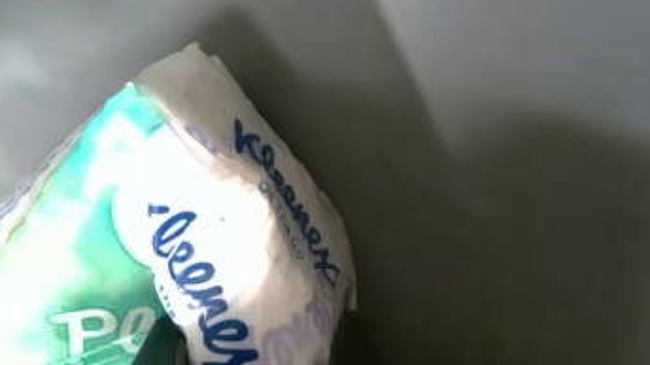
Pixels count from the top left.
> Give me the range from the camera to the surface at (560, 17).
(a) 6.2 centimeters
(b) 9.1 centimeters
b
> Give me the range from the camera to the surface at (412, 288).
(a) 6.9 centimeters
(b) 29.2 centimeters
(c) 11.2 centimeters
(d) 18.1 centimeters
c
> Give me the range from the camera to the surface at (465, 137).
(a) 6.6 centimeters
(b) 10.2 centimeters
b
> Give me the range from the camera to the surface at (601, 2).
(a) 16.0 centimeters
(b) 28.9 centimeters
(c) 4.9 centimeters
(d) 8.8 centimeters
d
